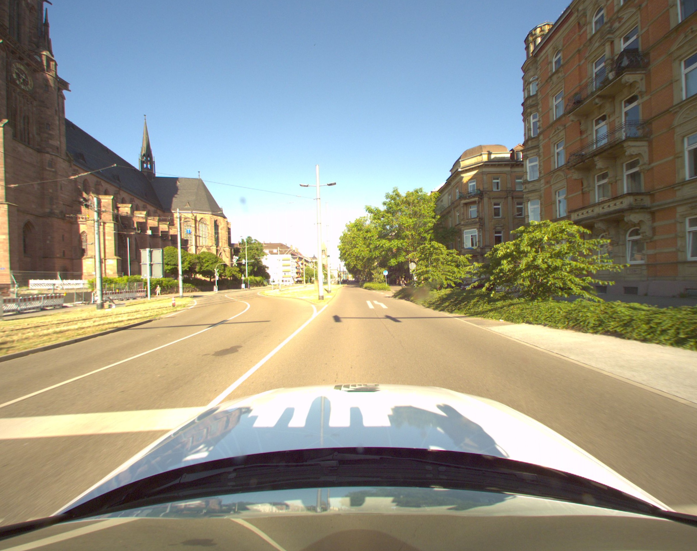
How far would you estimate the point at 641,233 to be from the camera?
14.4 meters

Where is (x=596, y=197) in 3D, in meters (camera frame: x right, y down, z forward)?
(15.89, -4.90, 17.52)

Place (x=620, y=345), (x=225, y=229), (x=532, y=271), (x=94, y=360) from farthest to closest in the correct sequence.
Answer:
(x=225, y=229)
(x=532, y=271)
(x=94, y=360)
(x=620, y=345)

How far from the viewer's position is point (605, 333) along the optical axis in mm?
6643

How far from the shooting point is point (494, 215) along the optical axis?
35.8 m

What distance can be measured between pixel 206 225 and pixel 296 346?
81169 mm

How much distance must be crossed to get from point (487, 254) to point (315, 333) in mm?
6904

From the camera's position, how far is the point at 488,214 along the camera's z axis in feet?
117

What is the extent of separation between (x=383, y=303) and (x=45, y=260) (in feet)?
164

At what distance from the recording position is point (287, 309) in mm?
15172

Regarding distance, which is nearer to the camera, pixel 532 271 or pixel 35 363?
pixel 35 363

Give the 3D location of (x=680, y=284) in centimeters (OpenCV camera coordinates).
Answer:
(1562, 43, 1278)

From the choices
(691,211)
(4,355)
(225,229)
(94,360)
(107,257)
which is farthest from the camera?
(225,229)

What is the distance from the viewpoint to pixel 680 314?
5.60 meters

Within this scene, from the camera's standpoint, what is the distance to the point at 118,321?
45.0 feet

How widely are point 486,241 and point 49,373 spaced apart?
39050 mm

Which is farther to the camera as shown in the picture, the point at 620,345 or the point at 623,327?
the point at 623,327

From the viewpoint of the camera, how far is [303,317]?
469 inches

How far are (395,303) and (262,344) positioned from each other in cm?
1170

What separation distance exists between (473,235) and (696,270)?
25.3m

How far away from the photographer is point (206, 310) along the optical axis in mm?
17567

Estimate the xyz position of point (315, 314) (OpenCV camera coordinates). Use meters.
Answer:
(-1.52, 1.76, 12.72)

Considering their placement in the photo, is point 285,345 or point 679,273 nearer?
point 285,345
